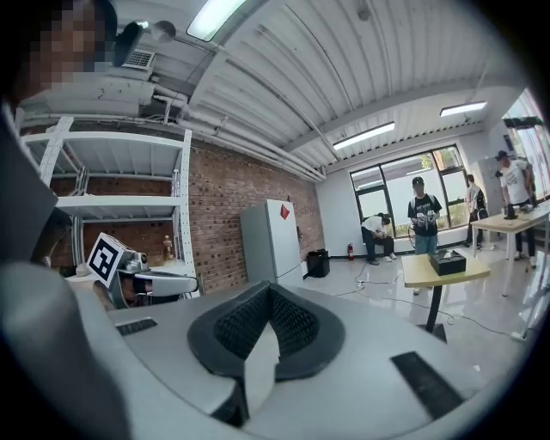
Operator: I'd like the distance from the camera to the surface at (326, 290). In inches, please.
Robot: The surface at (326, 290) sits about 79.3 in away.
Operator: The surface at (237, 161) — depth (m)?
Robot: 1.972 m.
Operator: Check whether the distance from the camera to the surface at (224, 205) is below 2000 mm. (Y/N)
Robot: Y.
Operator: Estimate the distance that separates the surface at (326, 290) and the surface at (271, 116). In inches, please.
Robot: Around 114.7 in.
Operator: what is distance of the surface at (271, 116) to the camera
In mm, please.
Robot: Looks like 1578 mm.
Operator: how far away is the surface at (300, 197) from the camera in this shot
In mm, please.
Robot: I'd estimate 3180 mm.
